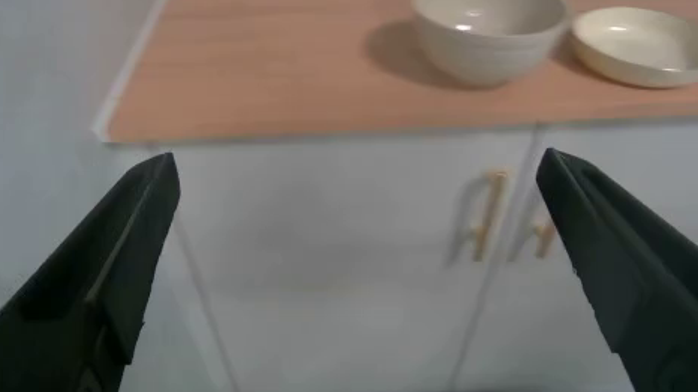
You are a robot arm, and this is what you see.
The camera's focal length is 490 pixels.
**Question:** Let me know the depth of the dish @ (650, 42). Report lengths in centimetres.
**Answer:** 51

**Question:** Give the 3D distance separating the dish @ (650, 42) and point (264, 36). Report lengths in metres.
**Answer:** 0.40

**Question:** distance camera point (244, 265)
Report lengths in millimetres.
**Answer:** 530

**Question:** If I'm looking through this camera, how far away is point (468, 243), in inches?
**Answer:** 21

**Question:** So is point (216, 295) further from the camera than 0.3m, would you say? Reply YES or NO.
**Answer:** YES.

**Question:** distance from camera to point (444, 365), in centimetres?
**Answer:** 73

